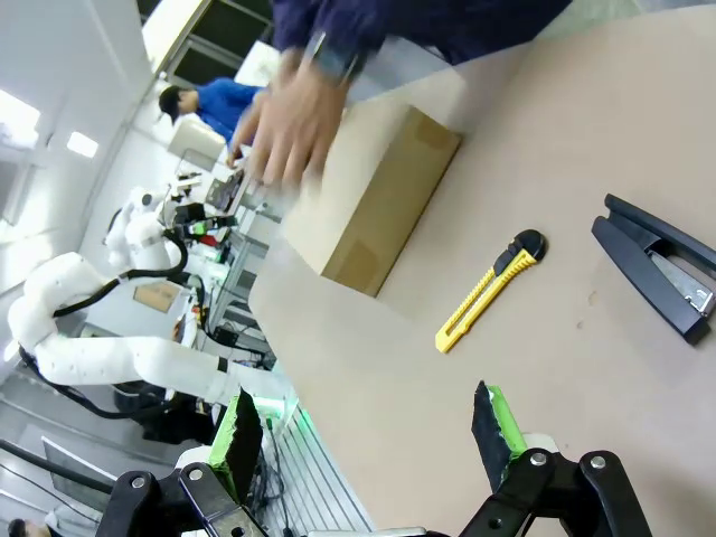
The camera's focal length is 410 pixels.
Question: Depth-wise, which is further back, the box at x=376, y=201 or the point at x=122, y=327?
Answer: the point at x=122, y=327

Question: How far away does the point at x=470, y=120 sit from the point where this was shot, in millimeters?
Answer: 510 millimeters

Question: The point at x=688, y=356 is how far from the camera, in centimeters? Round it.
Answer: 19 centimeters

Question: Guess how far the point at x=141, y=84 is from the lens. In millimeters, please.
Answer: 4541 millimeters

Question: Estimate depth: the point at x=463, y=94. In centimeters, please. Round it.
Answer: 55 centimeters

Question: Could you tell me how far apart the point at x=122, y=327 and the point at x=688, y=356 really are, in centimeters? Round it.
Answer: 620 centimeters

